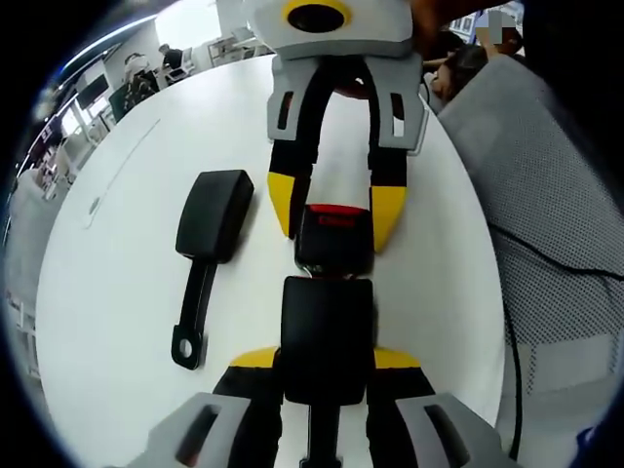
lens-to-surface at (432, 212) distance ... 16.2 cm
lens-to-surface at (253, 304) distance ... 13.3 cm
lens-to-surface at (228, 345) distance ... 12.1 cm
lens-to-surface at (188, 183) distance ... 18.5 cm
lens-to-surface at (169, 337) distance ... 12.0 cm
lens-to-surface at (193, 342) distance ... 11.5 cm
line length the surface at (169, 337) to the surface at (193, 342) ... 3.2 cm
